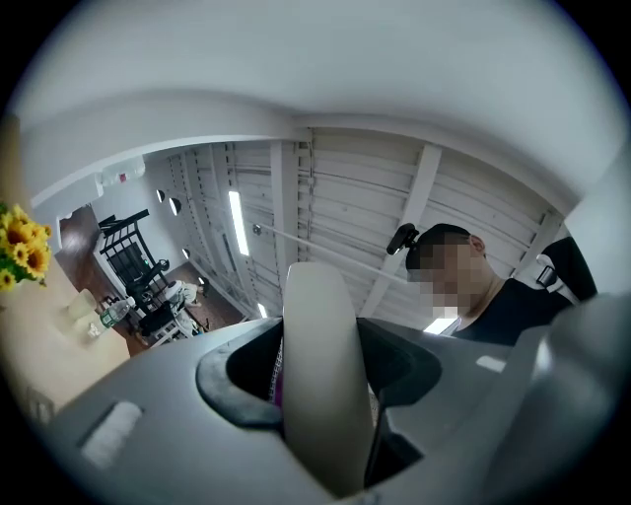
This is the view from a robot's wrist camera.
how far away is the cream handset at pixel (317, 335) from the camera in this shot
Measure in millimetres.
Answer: Somewhere near 81 mm.
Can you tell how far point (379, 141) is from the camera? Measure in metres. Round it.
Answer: 1.36 m.
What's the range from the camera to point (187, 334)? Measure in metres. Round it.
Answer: 2.04 m, roughly.
